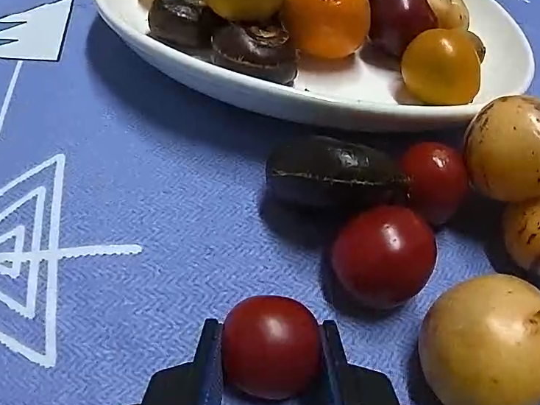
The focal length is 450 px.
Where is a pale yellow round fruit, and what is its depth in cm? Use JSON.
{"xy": [492, 352], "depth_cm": 10.2}
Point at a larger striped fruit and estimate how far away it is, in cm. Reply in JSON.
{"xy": [520, 149], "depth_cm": 13.5}
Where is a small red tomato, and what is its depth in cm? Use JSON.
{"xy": [271, 357], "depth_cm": 10.7}
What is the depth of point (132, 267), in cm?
14.1
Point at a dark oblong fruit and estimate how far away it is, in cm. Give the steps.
Pixel: (332, 173)
Edge pixels: (265, 172), (403, 176)
Apparent size = √((403 − 265)² + (176 − 172)²) = 138 px
Actual size ≈ 4.4 cm
Depth = focal length × actual size / apparent size = 450 × 4.4 / 138 = 14.3 cm
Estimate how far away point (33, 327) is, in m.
0.122
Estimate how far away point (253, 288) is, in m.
0.142
